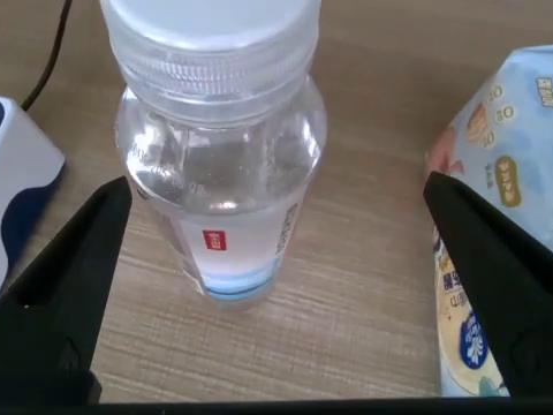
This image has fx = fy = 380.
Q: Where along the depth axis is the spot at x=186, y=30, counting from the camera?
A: 63 millimeters from the camera.
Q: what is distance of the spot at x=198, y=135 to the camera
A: Approximately 85 millimeters.
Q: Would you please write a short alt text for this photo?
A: Clear plastic bottle between two black gripper fingers
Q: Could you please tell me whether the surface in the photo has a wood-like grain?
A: Yes, the surface has a brownish wood-like grain.
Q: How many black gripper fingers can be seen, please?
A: Two gripper fingers.
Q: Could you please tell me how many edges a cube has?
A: A cube has twelve edges.
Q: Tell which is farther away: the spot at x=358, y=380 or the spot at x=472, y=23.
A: The spot at x=472, y=23 is further.
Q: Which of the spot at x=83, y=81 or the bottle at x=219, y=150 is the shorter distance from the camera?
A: The bottle at x=219, y=150 sits closer.
